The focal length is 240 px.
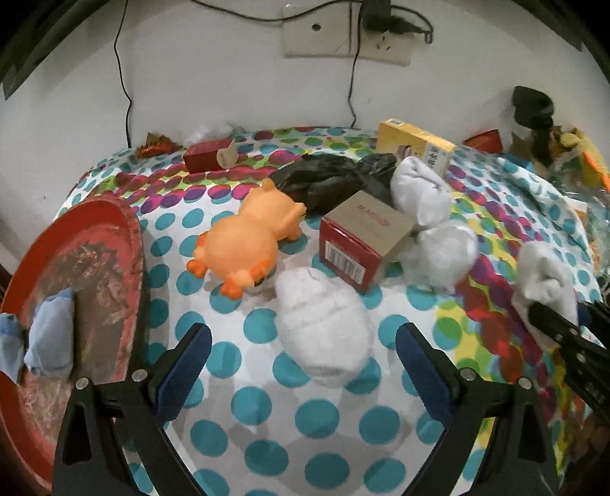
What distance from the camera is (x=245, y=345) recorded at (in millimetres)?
137

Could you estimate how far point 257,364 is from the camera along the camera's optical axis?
0.130 m

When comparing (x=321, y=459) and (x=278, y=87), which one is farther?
(x=278, y=87)

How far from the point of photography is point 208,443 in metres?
0.098

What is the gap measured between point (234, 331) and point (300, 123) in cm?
29.9

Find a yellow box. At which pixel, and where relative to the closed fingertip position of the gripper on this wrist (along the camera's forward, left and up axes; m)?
(416, 144), offset (0.076, -0.118, 0.155)

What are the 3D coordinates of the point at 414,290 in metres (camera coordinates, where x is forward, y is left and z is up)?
(0.155, -0.079, -0.023)

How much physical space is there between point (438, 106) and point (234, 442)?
1.475 feet

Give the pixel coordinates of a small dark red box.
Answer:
(210, 154)

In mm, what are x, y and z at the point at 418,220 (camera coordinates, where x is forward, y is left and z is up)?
(156, -84, 28)

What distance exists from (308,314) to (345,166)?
129 mm

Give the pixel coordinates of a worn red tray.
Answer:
(95, 266)

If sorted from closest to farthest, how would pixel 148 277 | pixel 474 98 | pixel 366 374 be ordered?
pixel 366 374 < pixel 148 277 < pixel 474 98

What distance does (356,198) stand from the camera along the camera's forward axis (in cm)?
14.7

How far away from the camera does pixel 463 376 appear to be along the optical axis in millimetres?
61

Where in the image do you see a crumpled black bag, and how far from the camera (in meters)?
[328, 179], 0.176 meters

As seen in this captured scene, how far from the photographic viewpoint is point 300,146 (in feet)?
0.912

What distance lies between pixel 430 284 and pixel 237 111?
0.330m

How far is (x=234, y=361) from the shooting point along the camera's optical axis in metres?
0.131

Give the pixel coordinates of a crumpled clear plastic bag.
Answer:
(442, 255)

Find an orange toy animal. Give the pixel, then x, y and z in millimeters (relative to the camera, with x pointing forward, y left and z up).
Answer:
(248,236), at (137, 33, 14)

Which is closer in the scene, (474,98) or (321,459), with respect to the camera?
(321,459)

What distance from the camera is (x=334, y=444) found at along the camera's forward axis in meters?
0.100
